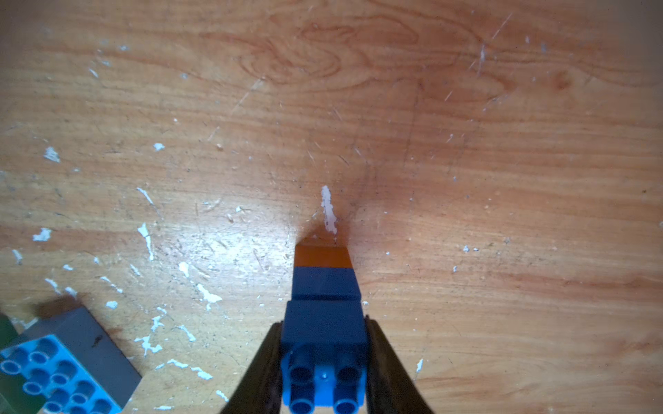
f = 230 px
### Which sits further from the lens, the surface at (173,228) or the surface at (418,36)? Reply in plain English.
Depth comparison of the surface at (418,36) and the surface at (173,228): the farther is the surface at (173,228).

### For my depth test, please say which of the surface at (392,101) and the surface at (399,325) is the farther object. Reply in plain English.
As for the surface at (392,101) and the surface at (399,325), the farther away is the surface at (399,325).

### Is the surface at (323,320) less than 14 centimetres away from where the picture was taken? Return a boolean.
true

